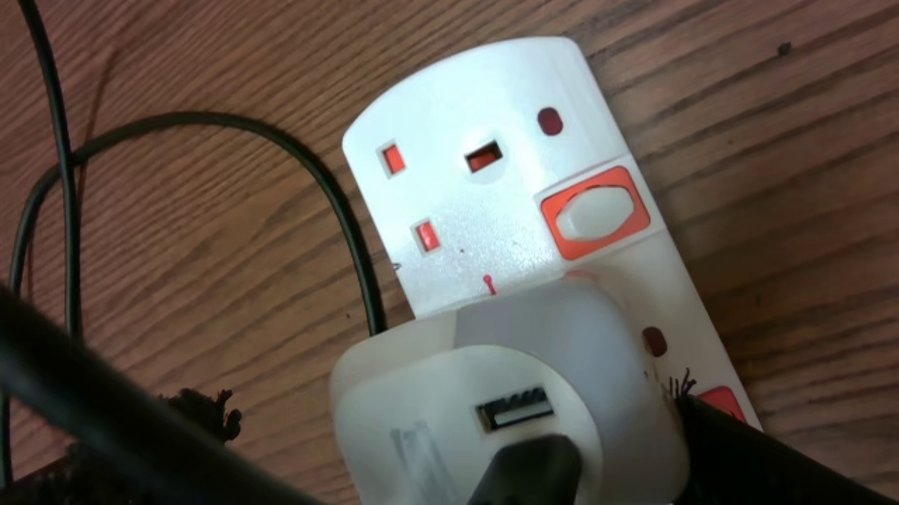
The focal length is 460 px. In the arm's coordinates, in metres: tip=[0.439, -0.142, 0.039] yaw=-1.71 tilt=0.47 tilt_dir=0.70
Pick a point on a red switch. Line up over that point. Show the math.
Red switch: at (593, 212)
Going straight down, the gripper lands at: (444, 417)
Offset right in the picture: about 0.026 m
Offset up in the picture: about 0.042 m
Picture right, in the arm's axes = (cos(yaw), sin(yaw)) = (cos(-1.71), sin(-1.71)) = (-0.139, -0.990)
Picture up, in the arm's axes = (-sin(yaw), cos(yaw)) = (0.990, -0.139)
Move = offset right * picture right + offset up * picture up = 0.026 * (-0.139, -0.990) + 0.042 * (0.990, -0.139) = (0.038, -0.032) m
New position = tip + move = (0.439, -0.142) + (0.038, -0.032) = (0.477, -0.174) m
Length of the move = sqrt(0.038^2 + (-0.032)^2) = 0.050 m
Lined up to begin with (within 0.02 m)? 0.050 >= 0.02, so no
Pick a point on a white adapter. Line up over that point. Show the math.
White adapter: at (490, 386)
Going straight down, the gripper lands at: (444, 417)
Offset right in the picture: about 0.012 m
Offset up in the picture: about 0.013 m
Picture right, in the arm's axes = (cos(yaw), sin(yaw)) = (cos(-1.71), sin(-1.71)) = (-0.139, -0.990)
Picture up, in the arm's axes = (-sin(yaw), cos(yaw)) = (0.990, -0.139)
Move = offset right * picture right + offset up * picture up = 0.012 * (-0.139, -0.990) + 0.013 * (0.990, -0.139) = (0.011, -0.014) m
New position = tip + move = (0.439, -0.142) + (0.011, -0.014) = (0.450, -0.156) m
Length of the move = sqrt(0.011^2 + (-0.014)^2) = 0.018 m
Lined up to begin with (within 0.02 m)? 0.018 < 0.02, so yes
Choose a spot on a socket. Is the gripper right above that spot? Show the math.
Socket: at (478, 155)
Going straight down, the gripper lands at: (444, 417)
Offset right in the picture: about -0.001 m
Offset up in the picture: about 0.055 m
Picture right, in the arm's axes = (cos(yaw), sin(yaw)) = (cos(-1.71), sin(-1.71)) = (-0.139, -0.990)
Picture up, in the arm's axes = (-sin(yaw), cos(yaw)) = (0.990, -0.139)
Move = offset right * picture right + offset up * picture up = -0.001 * (-0.139, -0.990) + 0.055 * (0.990, -0.139) = (0.055, -0.007) m
New position = tip + move = (0.439, -0.142) + (0.055, -0.007) = (0.494, -0.149) m
Length of the move = sqrt(0.055^2 + (-0.007)^2) = 0.055 m
Lined up (within 0.02 m)? 0.055 >= 0.02, so no
